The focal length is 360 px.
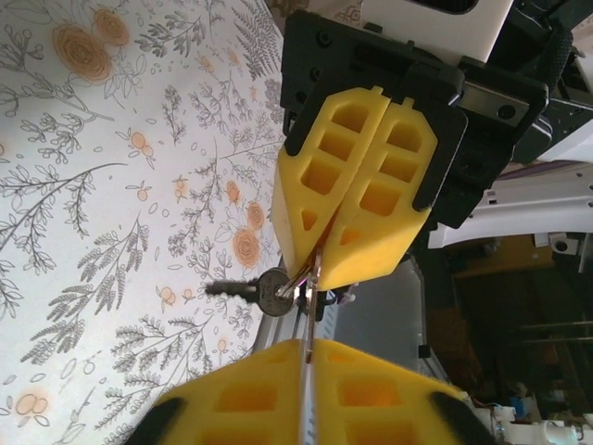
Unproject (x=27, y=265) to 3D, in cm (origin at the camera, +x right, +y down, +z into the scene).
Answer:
(-14.4, 2.2, 18.9)

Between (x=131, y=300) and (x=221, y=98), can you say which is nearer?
(x=131, y=300)

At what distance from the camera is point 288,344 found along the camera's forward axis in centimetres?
8.4

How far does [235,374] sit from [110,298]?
0.186 metres

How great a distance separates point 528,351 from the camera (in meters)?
2.965

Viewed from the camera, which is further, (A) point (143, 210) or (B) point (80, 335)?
(A) point (143, 210)

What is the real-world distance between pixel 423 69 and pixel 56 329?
0.219 meters

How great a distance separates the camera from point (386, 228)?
106mm

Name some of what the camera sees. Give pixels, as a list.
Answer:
- key [273, 290]

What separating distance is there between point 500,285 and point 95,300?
3.579 meters

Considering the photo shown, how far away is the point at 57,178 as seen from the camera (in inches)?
8.36

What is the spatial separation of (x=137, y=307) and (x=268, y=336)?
0.146 m

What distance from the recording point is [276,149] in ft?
1.479

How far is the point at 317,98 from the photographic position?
0.122 metres

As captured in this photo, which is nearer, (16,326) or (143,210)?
(16,326)

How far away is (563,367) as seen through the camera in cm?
287.1

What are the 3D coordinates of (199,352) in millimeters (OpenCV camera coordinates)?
(-77, 100, 276)

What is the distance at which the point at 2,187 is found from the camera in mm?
187
